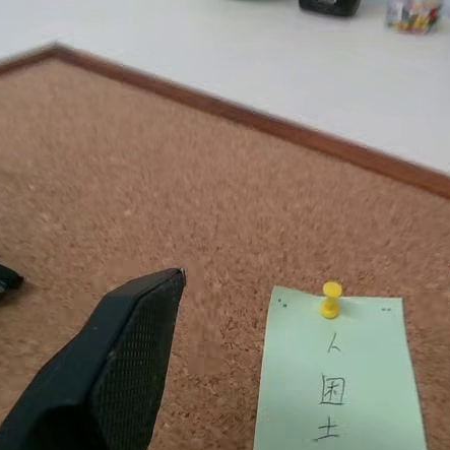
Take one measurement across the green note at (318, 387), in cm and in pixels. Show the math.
Physical size ≈ 5.1 cm
Endpoints: (260, 387), (415, 387)
Size in pixels = 415 - 260 = 155 px
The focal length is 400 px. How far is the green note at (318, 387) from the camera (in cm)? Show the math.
Depth = focal length · physical size / size in pixels = 400 · 5.1 / 155 = 13.2 cm
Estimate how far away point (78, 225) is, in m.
0.176
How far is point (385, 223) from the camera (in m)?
0.187
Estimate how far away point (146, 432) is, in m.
0.074
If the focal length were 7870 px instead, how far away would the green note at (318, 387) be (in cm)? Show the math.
Depth = focal length · physical size / size in pixels = 7870 · 5.1 / 155 = 258.9 cm
